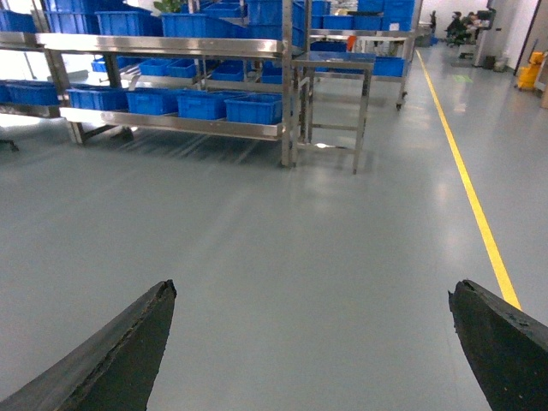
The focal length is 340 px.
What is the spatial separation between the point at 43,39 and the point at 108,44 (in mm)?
588

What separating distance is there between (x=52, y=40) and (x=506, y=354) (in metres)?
3.255

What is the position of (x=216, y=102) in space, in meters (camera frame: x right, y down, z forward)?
(-0.462, -0.792, 2.460)

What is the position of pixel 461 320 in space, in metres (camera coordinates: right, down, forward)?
(0.050, 0.030, 0.095)

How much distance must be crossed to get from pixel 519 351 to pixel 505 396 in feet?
0.043

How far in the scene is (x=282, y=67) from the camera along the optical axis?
2.250 metres

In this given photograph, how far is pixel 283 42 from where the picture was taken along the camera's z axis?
2.189m

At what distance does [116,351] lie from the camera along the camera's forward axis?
7.1cm

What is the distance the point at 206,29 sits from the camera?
7.341 ft

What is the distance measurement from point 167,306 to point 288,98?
7.940ft

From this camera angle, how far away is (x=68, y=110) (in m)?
2.782

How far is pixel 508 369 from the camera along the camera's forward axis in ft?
0.257

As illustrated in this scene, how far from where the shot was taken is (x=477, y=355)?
0.289 ft

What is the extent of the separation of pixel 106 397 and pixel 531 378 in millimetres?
87

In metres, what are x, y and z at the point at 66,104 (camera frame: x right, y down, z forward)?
(-1.763, -0.890, 2.817)

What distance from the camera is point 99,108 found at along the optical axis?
8.885 ft

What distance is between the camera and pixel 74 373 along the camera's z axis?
0.065 meters
